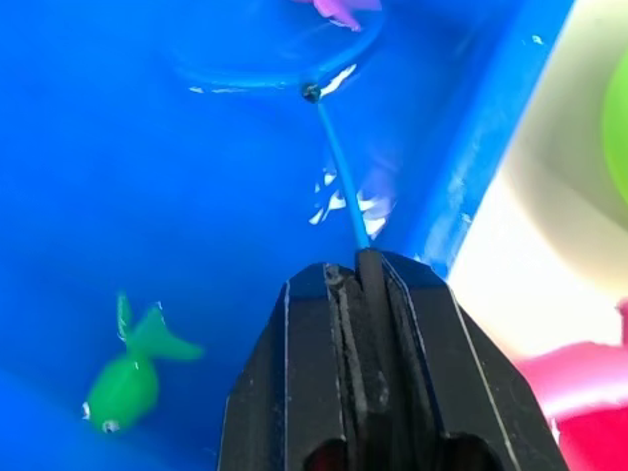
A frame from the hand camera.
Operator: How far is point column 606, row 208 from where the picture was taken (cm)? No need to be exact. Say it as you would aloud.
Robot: nineteen centimetres
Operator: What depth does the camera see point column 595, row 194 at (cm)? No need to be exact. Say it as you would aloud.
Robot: nineteen centimetres
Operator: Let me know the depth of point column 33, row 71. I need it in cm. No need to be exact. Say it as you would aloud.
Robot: nineteen centimetres
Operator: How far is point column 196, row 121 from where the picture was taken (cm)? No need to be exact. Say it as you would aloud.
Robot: eighteen centimetres
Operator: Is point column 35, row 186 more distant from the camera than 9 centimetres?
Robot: yes
